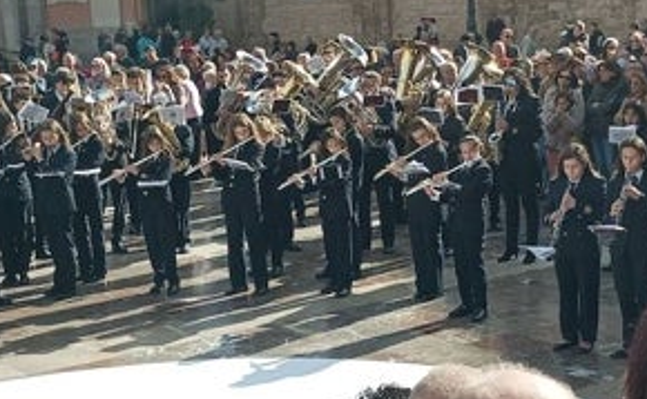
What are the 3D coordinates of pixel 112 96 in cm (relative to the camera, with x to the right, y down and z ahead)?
(-281, -137, 1810)

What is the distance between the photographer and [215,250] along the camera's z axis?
1578 cm

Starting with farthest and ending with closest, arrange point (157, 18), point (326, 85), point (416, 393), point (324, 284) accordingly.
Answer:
point (157, 18)
point (326, 85)
point (324, 284)
point (416, 393)

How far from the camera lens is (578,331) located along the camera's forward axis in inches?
432

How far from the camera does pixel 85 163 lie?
1431 cm

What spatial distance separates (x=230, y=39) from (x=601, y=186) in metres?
31.2

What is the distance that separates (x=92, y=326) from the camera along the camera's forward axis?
495 inches

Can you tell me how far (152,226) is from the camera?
13560mm

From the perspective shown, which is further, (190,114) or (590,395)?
(190,114)

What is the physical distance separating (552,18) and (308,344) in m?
26.4

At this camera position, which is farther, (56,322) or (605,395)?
(56,322)

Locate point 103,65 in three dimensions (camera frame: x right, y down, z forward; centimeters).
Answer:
(-311, -189, 1923)

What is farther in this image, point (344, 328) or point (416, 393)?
point (344, 328)

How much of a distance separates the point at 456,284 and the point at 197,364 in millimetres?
3528

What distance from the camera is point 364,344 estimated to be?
11.4 meters

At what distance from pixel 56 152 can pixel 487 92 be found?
5.04m

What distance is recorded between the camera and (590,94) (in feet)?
54.0

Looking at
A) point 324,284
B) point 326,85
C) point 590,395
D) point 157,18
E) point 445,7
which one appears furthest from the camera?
point 157,18

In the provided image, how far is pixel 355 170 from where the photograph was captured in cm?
1498

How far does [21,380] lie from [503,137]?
21.3 ft

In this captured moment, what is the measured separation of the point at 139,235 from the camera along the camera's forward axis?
17073mm

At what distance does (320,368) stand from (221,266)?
4481mm

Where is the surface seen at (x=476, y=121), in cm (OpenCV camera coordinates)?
(166, -85, 1460)
